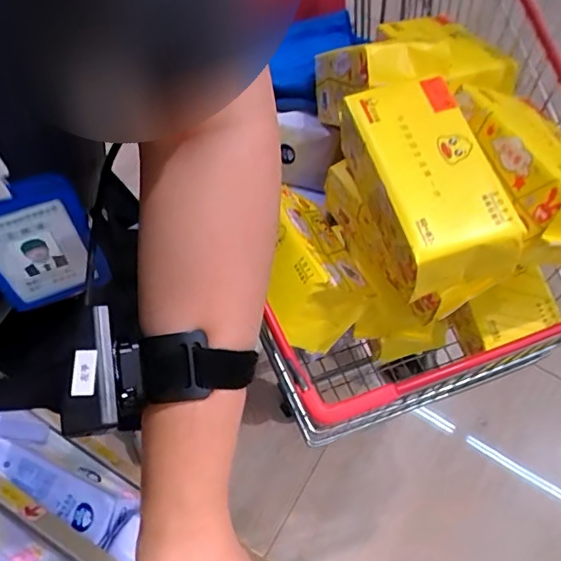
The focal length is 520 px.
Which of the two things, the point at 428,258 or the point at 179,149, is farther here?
the point at 428,258

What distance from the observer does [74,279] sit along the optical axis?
1.194ft

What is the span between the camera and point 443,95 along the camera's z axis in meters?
0.517

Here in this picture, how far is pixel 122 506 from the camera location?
0.943m

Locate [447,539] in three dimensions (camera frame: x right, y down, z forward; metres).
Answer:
(0.396, 0.615, 1.230)

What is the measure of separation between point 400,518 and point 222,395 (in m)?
1.152

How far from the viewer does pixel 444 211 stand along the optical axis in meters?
0.488

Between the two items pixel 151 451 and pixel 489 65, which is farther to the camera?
pixel 489 65

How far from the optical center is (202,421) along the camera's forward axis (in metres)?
0.272

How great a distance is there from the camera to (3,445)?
943mm

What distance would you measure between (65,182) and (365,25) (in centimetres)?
81.8

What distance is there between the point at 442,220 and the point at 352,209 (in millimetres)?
161

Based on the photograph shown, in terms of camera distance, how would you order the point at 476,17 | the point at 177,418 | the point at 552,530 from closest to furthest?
the point at 177,418, the point at 476,17, the point at 552,530

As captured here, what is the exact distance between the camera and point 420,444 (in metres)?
1.351

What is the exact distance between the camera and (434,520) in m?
1.246

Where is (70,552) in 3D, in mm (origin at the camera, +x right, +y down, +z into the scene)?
(-340, 439, 838)

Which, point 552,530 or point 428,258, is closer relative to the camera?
point 428,258

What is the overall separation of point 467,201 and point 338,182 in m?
0.192

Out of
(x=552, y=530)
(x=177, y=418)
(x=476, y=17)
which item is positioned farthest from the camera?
(x=552, y=530)

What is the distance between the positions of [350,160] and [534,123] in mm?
221

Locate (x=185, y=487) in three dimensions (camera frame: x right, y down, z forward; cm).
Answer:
(-4.8, 10.5, 26.3)

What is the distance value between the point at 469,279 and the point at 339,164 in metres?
0.203

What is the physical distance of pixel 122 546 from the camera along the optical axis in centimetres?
89.1
